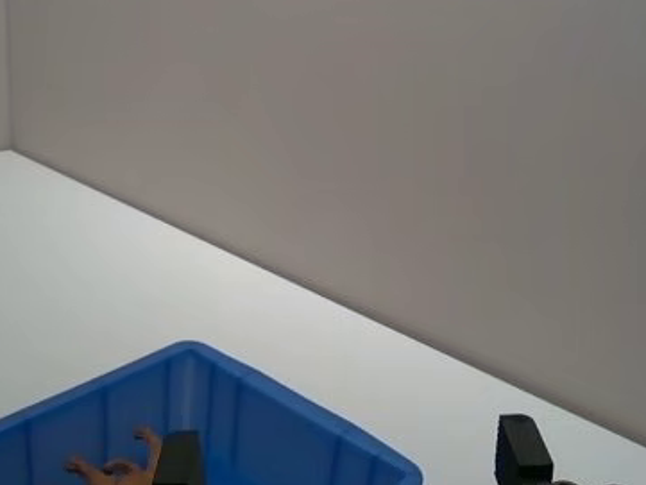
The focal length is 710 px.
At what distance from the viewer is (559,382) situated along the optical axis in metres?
0.57

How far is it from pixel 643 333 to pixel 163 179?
0.52 metres

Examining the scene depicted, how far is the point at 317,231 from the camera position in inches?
26.76

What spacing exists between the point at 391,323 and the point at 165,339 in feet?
0.68

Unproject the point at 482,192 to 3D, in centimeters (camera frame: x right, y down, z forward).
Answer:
(12.7, -4.0, 56.1)

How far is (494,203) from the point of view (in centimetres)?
55.7

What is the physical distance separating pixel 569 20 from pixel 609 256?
17.0 centimetres

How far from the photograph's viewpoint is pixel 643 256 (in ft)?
1.63

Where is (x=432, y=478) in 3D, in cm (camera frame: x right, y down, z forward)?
(7.2, 15.6, 45.8)

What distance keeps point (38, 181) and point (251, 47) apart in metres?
0.36

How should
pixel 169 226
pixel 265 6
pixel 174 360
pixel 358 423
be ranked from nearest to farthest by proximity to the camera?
1. pixel 174 360
2. pixel 358 423
3. pixel 265 6
4. pixel 169 226

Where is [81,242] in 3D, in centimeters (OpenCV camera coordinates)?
(-24.6, 0.0, 71.8)

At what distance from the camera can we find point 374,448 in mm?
367

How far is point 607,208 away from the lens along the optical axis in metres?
0.50

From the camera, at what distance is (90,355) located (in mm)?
542

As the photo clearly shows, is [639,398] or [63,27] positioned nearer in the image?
[639,398]

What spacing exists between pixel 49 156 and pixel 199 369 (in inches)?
23.91

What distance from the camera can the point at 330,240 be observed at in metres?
0.67

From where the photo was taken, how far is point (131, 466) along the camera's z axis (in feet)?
1.31

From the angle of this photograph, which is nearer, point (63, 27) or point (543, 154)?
point (543, 154)

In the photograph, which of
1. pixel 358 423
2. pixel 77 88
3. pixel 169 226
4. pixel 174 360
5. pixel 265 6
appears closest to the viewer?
pixel 174 360

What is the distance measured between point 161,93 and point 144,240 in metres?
0.16

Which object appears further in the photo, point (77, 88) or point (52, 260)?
point (77, 88)
